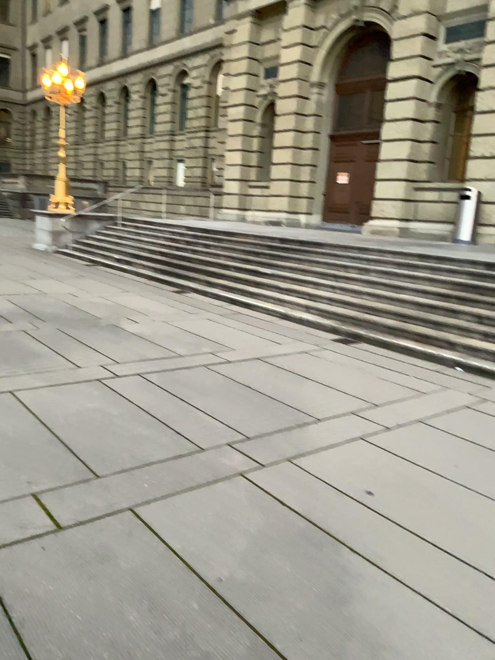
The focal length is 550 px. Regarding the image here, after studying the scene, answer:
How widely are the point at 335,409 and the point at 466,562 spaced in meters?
2.09

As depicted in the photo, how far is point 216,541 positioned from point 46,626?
2.87 feet

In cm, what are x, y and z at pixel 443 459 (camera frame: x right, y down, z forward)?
(140, 97, 389)

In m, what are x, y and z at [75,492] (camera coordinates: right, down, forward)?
(-0.94, 0.93, 3.00)

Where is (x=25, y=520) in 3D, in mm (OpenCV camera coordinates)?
(-1089, 977, 2701)

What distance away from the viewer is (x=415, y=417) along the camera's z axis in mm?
4691

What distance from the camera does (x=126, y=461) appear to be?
3.42m

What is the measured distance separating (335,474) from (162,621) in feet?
5.46

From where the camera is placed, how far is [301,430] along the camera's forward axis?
418cm

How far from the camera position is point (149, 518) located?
281cm

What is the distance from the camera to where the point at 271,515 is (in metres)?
2.94

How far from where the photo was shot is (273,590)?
7.70ft

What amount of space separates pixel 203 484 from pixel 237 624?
113 cm

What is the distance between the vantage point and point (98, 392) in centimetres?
461

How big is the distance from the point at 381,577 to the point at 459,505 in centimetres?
100

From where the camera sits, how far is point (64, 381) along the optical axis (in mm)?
4754

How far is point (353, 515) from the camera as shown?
3021 millimetres
